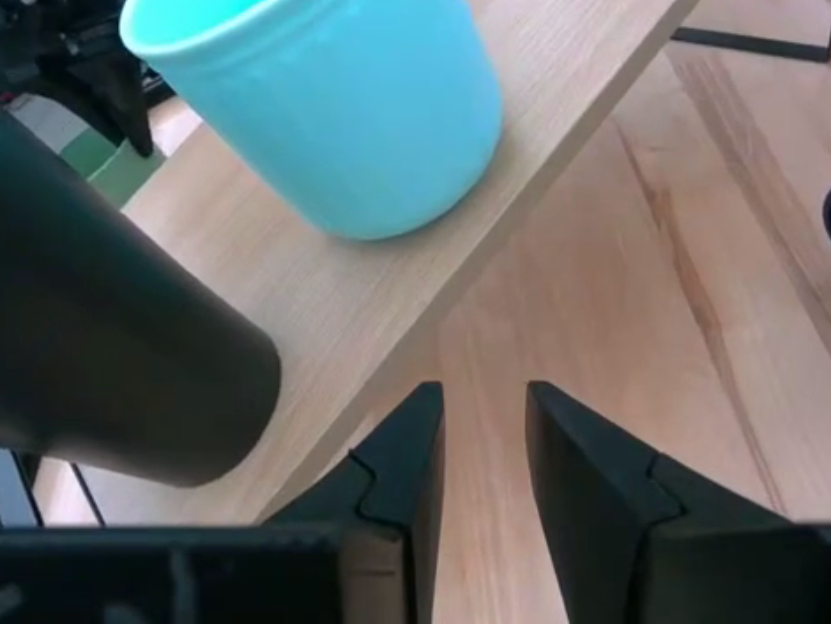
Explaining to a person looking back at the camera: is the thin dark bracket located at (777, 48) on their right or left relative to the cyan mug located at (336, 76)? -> Left
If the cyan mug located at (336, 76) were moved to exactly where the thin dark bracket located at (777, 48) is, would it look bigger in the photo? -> No
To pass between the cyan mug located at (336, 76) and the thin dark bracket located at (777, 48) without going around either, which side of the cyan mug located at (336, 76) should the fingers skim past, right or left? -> Right
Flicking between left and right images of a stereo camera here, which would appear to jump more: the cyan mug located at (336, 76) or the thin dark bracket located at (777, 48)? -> The cyan mug
